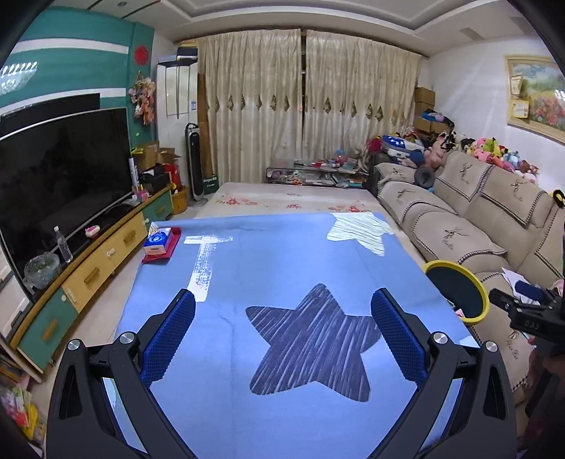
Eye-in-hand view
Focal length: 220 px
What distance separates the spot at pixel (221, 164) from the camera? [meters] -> 2.855 meters
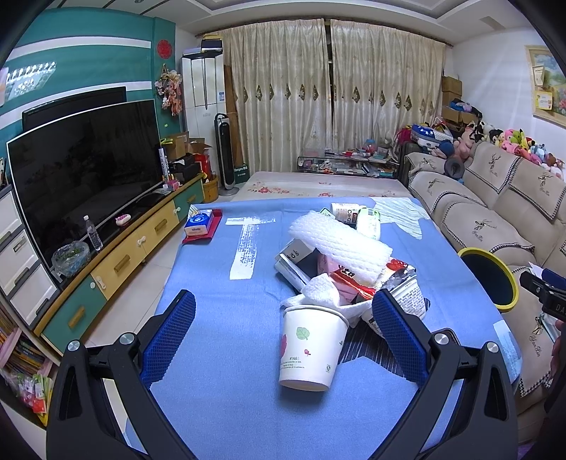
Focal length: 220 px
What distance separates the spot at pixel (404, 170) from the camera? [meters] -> 2.201 meters
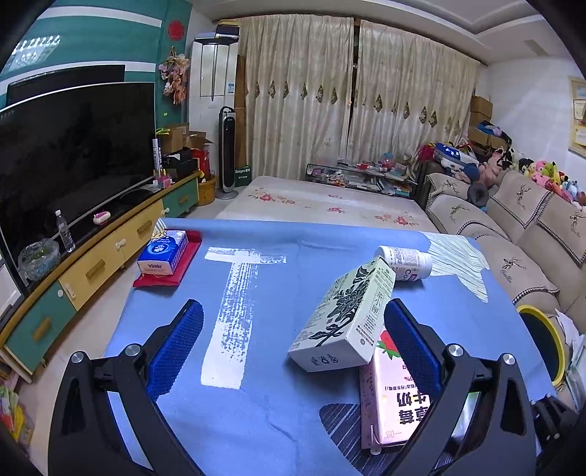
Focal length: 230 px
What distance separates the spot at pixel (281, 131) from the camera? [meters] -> 2.512 meters
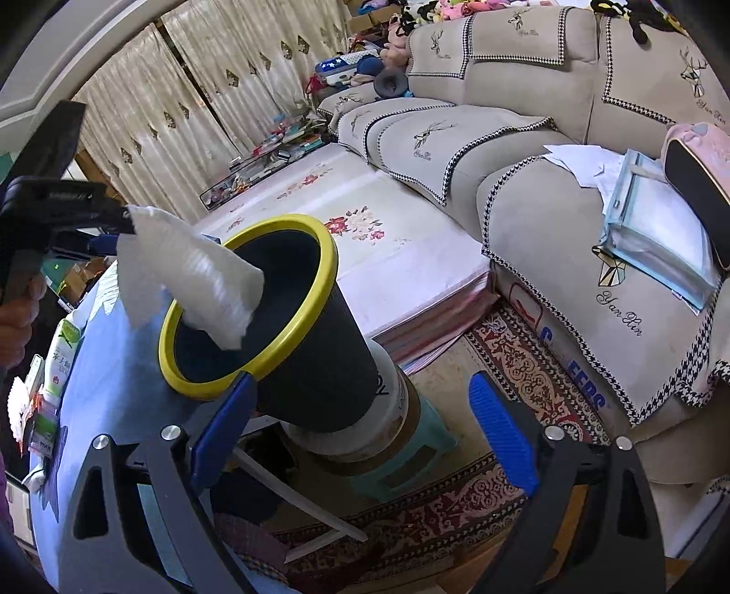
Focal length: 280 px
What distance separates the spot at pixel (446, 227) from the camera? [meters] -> 0.940 meters
